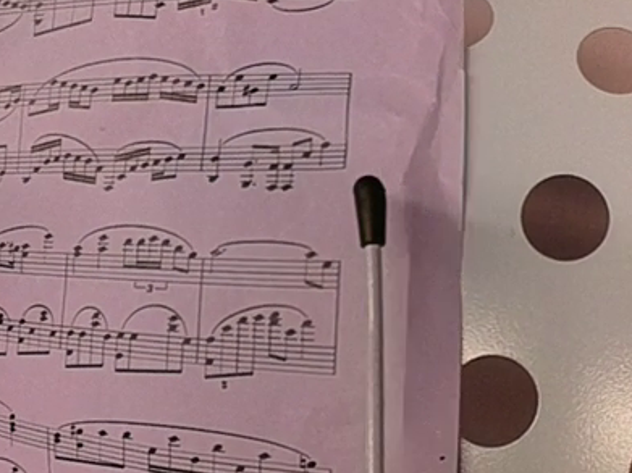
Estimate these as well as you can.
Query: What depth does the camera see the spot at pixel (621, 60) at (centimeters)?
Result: 12.4 centimeters or so.
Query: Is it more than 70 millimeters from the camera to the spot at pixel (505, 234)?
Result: yes
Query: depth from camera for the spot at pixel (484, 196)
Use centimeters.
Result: The spot at pixel (484, 196) sits about 12.9 centimeters away.
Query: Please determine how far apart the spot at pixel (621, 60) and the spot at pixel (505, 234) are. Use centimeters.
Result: Around 5.8 centimeters.
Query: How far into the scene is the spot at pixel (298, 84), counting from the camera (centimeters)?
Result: Maybe 13.1 centimeters.
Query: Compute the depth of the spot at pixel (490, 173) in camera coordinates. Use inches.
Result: The depth is 5.1 inches.
